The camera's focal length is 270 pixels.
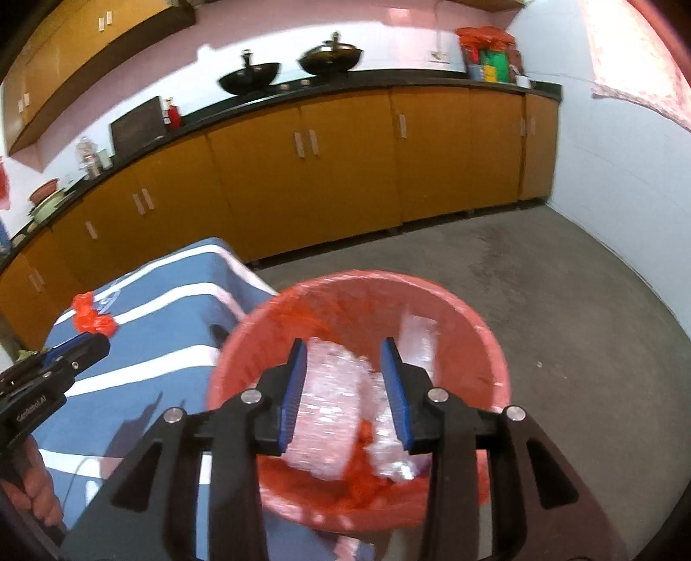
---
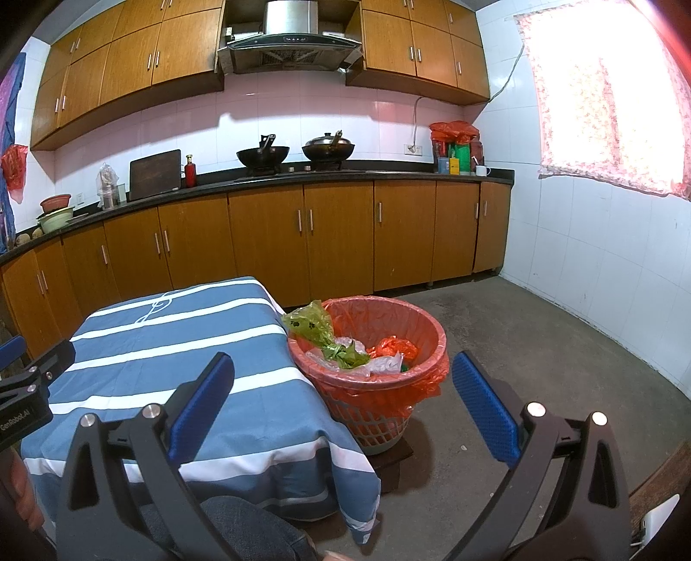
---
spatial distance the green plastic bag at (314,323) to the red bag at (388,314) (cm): 20.5
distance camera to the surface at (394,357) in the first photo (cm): 10.1
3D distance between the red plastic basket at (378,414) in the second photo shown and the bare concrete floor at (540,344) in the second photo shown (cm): 119.8
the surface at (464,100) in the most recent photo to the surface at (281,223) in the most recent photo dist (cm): 186.3
